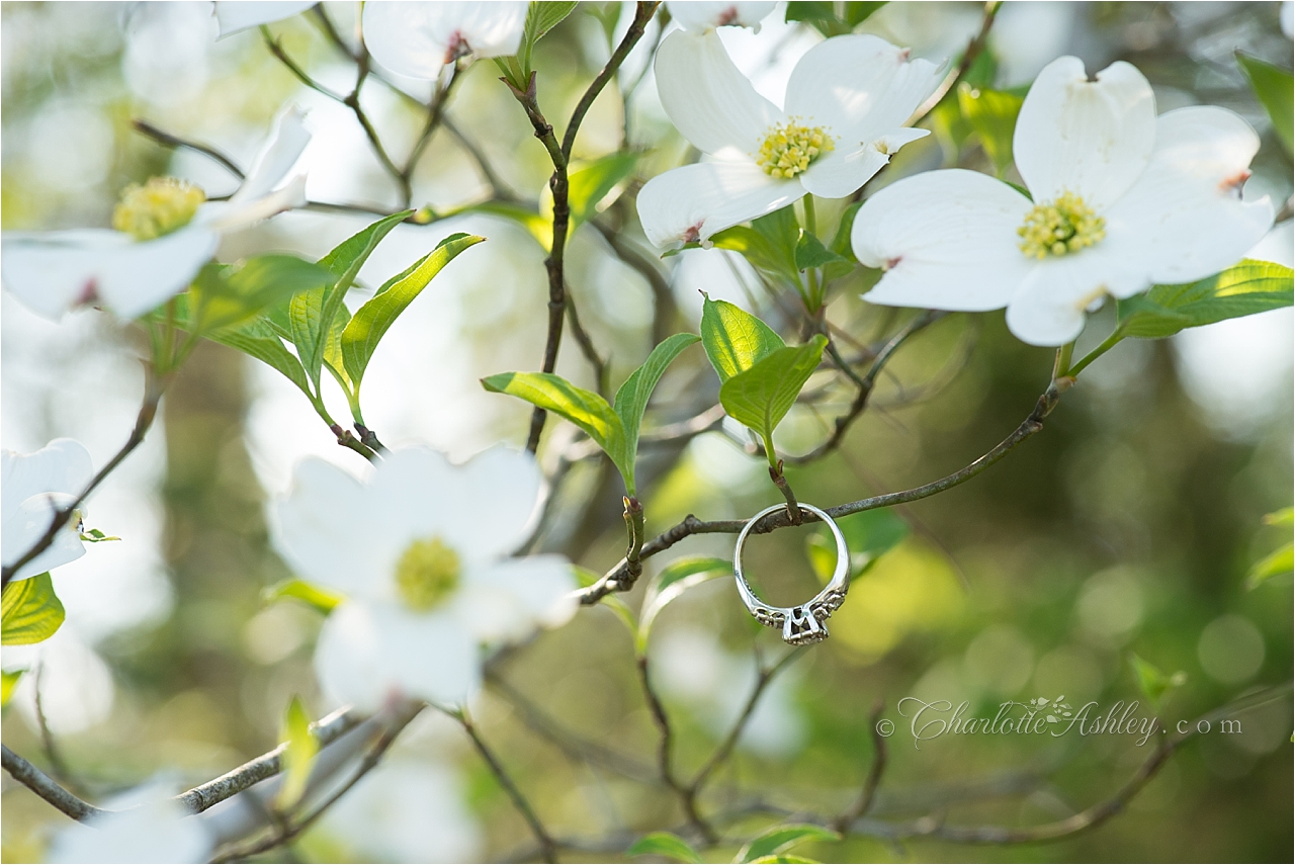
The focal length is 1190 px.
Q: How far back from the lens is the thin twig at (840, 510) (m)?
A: ~0.21 meters.
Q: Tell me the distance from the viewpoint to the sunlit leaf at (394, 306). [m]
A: ~0.22 meters.
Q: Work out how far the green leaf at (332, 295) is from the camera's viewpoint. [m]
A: ~0.21 meters.
